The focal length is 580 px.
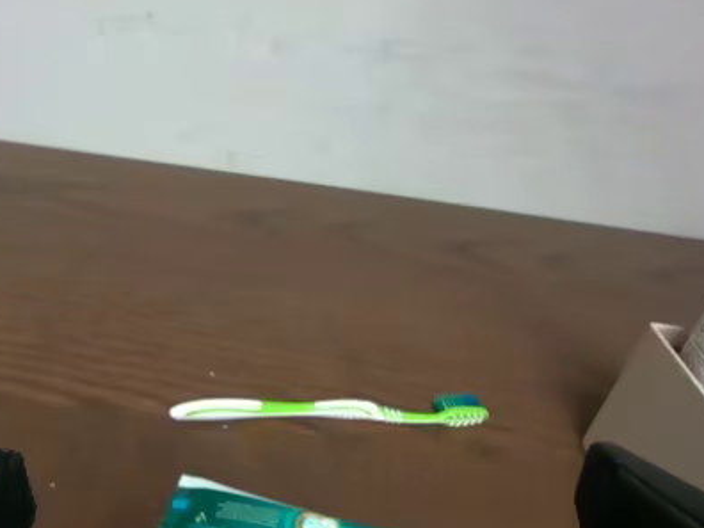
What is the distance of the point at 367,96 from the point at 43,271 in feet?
1.11

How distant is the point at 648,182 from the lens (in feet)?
2.08

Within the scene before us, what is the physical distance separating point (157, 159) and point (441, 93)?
295mm

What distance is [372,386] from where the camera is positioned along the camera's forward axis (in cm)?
36.5

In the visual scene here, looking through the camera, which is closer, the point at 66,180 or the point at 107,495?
the point at 107,495

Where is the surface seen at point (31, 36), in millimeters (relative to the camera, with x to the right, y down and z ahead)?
(-304, -216, 517)

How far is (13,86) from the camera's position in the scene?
1.771ft

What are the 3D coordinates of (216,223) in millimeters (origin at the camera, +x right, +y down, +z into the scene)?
(-122, -36, 505)

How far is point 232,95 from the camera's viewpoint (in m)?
0.56

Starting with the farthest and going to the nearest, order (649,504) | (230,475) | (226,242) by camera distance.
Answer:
(226,242), (230,475), (649,504)

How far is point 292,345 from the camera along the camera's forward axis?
1.259ft

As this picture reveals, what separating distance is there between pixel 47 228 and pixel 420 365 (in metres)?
0.31

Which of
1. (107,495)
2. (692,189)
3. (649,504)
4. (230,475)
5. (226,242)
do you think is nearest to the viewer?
(649,504)

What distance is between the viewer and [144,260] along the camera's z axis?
1.424ft

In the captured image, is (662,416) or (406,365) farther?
(406,365)

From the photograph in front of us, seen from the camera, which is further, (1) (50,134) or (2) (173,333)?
(1) (50,134)

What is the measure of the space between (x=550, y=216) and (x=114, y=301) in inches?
18.40

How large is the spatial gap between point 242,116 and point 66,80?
176mm

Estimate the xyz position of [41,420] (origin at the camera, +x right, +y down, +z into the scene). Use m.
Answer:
(-0.164, 0.083, 0.288)

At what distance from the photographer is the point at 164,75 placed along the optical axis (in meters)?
0.55

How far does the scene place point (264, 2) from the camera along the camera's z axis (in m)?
0.52

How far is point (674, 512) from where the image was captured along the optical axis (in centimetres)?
7.5

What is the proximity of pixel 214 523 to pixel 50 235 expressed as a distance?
0.960 ft
